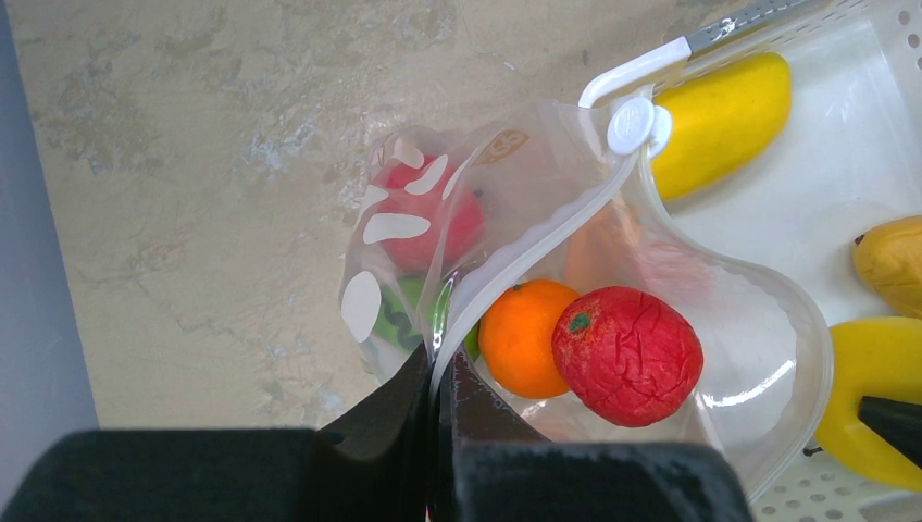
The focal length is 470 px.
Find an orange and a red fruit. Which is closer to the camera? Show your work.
Orange: at (523, 314), depth ≈ 25.6 cm
Red fruit: at (628, 356), depth ≈ 20.2 cm
Compare the depths: 20.2 < 25.6
Answer: red fruit
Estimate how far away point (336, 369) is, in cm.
38.0
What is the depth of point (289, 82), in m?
0.369
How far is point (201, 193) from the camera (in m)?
0.389
